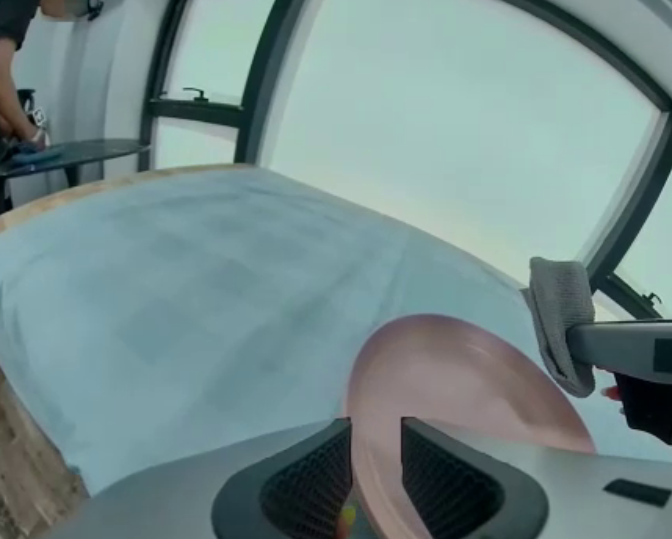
Q1. In this picture, how far from the camera is the plate near column 462, row 384? Round it.
A1. About 19 cm

Q2. Can you measure the plate near column 462, row 384 to the spot at pixel column 428, row 437? Round it.
A2. About 15 cm

Q3. Along the viewing direction, how far away is the spot at pixel column 191, row 332? Round it.
A3. About 17 cm

